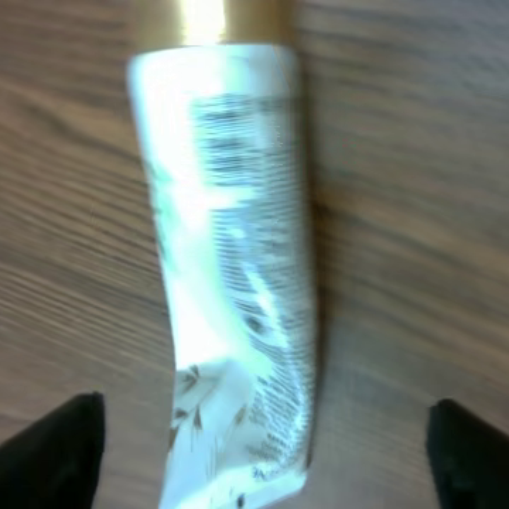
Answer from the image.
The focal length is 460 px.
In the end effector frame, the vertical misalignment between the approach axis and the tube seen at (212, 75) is 6 centimetres up.
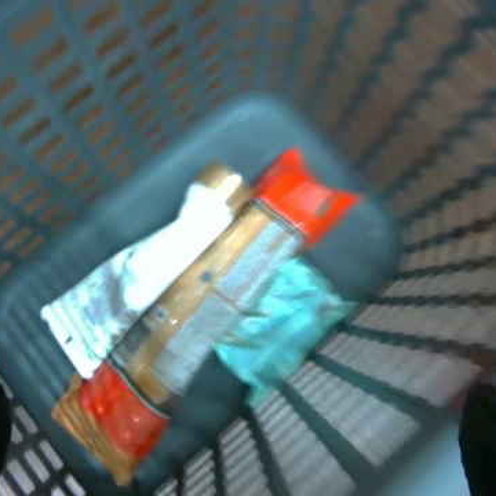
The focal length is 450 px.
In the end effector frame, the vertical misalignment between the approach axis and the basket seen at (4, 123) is 2 centimetres up.
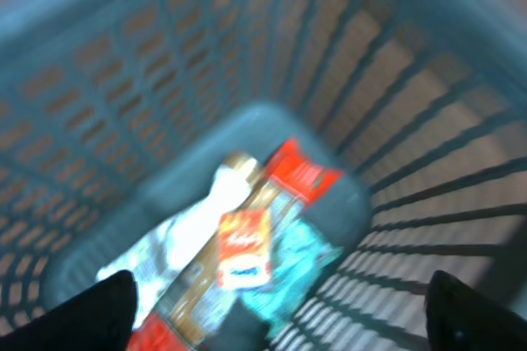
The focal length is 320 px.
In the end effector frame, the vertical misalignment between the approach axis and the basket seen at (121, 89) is 3 centimetres up.
